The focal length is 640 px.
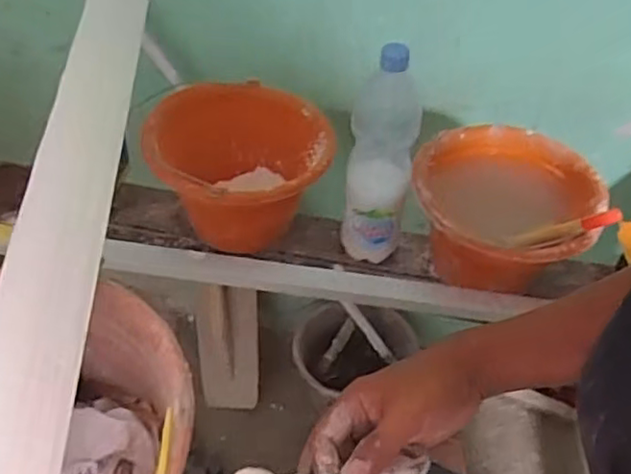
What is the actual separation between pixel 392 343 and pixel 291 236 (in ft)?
2.06

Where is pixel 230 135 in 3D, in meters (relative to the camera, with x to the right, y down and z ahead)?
(-0.136, -0.162, 1.020)

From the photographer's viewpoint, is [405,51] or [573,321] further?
[405,51]

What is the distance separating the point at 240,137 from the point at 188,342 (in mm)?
840

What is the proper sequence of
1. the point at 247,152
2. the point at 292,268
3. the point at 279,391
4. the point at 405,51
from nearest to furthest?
the point at 405,51
the point at 292,268
the point at 247,152
the point at 279,391

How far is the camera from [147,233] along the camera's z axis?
38.39 inches

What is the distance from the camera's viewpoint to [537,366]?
47.3 cm

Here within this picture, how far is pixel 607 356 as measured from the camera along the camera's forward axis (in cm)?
24.4

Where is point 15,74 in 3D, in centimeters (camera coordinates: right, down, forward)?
(-61.9, -33.6, 133.7)

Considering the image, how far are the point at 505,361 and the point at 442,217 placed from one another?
0.36 metres

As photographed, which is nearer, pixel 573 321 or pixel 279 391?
pixel 573 321

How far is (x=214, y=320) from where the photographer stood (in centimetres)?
152.3

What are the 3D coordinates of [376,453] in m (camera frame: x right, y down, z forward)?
(0.041, 0.148, 0.438)

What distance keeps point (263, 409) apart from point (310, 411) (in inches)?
4.52

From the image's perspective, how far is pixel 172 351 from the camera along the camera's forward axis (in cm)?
46.5

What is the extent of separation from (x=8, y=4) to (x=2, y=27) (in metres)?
0.06

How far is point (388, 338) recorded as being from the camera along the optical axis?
1502mm

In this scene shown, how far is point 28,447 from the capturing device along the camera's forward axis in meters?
0.40

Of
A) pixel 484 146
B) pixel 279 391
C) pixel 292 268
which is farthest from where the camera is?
pixel 279 391

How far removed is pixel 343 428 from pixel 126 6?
0.61 metres

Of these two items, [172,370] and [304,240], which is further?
[304,240]

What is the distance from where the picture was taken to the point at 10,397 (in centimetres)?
41.3

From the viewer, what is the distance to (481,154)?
3.034 ft
